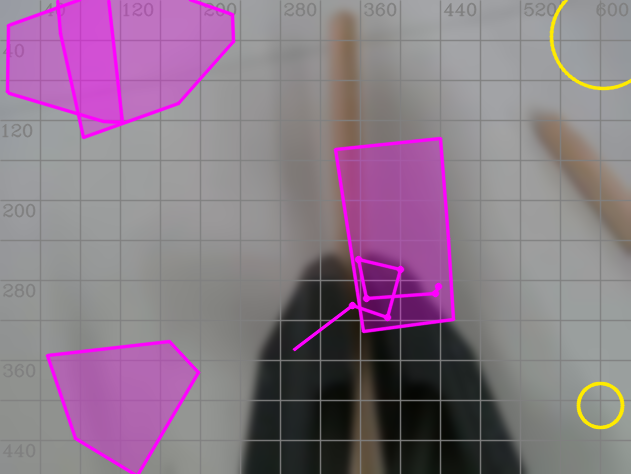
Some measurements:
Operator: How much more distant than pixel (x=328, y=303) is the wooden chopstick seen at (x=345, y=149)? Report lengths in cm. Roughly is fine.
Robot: The wooden chopstick seen at (x=345, y=149) is farther by 3 cm.
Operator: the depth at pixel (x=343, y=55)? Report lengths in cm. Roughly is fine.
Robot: Close to 11 cm.
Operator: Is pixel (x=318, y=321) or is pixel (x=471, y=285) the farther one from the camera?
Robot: Pixel (x=471, y=285) is deeper.
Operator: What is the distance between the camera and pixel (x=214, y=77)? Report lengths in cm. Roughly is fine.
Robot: 16 cm.
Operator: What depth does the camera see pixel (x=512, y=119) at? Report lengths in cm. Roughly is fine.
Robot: Approximately 15 cm.
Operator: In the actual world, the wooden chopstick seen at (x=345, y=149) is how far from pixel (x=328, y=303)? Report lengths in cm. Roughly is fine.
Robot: The distance is about 5 cm.
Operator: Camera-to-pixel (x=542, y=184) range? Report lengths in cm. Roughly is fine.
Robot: 14 cm, roughly.
